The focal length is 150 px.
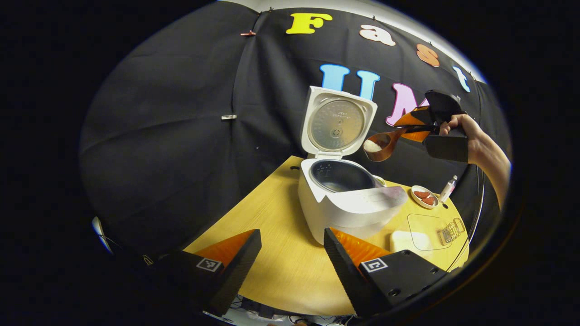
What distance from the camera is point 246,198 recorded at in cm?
47.5

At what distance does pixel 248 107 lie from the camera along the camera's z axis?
2.561ft

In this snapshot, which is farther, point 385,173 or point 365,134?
point 385,173

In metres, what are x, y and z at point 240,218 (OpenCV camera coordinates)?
(-0.151, 0.175, 0.385)

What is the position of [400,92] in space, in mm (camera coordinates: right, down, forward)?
(596, -463, 523)

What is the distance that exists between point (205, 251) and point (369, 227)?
0.31 meters

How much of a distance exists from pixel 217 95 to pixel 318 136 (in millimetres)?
609

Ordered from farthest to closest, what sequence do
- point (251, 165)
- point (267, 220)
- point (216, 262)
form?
1. point (251, 165)
2. point (267, 220)
3. point (216, 262)

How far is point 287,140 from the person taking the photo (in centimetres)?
87.0

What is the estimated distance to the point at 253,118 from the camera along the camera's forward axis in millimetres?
807

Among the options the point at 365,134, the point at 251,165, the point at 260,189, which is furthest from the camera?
the point at 251,165

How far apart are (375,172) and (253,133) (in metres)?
0.79

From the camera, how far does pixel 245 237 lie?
0.396 ft

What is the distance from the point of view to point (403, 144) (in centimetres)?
63.7

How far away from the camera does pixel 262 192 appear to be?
20.35 inches

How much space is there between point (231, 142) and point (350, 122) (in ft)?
2.34

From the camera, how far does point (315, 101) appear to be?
0.37 meters

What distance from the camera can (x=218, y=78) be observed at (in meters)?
0.56

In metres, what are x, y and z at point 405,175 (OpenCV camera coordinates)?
(0.699, 0.064, 0.688)

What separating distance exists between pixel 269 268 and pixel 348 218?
0.723ft

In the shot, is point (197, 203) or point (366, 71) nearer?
point (366, 71)

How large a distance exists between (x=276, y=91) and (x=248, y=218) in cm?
75.3

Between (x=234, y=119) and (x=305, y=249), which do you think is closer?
(x=305, y=249)
